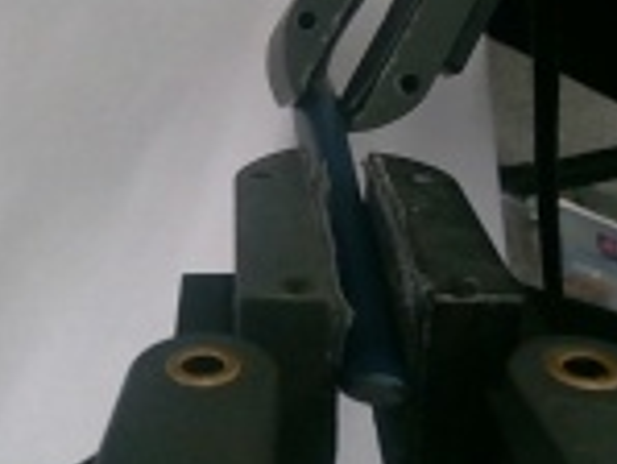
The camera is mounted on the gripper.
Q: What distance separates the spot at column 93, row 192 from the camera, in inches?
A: 8.0 inches
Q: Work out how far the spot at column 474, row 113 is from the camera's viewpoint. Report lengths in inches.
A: 11.6 inches
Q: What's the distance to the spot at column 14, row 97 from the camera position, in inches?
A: 8.3 inches
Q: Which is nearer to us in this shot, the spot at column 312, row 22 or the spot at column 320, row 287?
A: The spot at column 320, row 287
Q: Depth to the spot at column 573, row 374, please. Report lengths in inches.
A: 3.1 inches
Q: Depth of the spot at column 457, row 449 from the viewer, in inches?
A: 3.3 inches
